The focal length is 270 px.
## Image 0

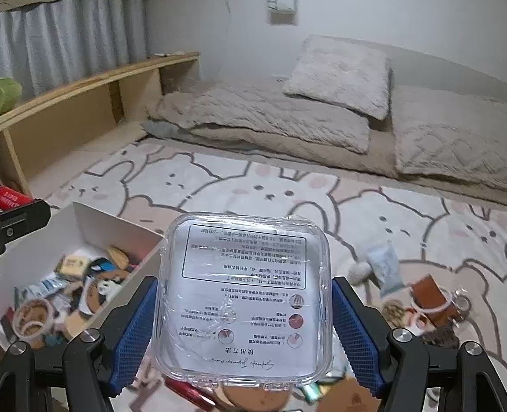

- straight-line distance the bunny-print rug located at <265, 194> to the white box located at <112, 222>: 40 cm.
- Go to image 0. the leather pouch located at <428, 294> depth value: 40 cm.
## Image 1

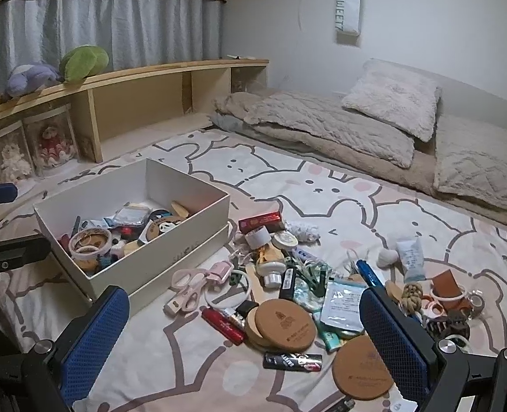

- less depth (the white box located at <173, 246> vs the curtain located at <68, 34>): The white box.
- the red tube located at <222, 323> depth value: 39 cm.
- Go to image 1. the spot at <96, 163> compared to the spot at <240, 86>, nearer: The spot at <96, 163>.
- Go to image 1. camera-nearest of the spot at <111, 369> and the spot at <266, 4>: The spot at <111, 369>.
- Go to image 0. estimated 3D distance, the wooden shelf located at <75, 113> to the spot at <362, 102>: 114 cm.
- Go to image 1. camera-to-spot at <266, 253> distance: 51 cm.
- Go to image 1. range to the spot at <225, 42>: 147 cm.
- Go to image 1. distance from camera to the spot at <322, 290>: 44 cm.
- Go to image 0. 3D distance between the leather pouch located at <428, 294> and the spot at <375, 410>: 24 cm.
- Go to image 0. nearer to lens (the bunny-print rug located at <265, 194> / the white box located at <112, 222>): The white box.
